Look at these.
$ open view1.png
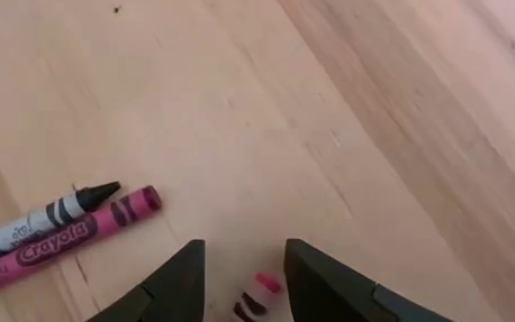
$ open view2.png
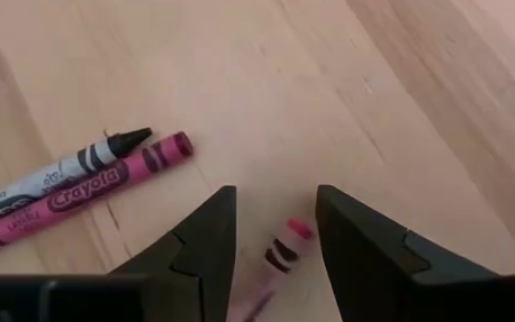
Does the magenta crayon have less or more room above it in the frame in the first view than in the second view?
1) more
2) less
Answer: 1)
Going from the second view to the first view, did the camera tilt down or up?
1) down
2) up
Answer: 2)
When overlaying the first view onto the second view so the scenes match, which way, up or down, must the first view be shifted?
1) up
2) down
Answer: 1)
